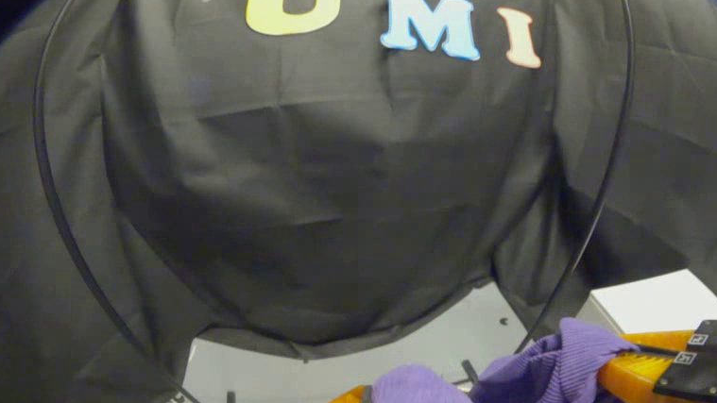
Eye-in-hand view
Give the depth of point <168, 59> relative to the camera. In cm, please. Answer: I'd estimate 67.2 cm.
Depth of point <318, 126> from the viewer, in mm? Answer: Depth: 718 mm.
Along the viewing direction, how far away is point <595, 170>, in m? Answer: That's 0.816 m.
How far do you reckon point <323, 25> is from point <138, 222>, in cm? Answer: They're about 82.9 cm apart.
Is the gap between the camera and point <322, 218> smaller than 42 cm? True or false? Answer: False.
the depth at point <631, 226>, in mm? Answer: Approximately 771 mm.
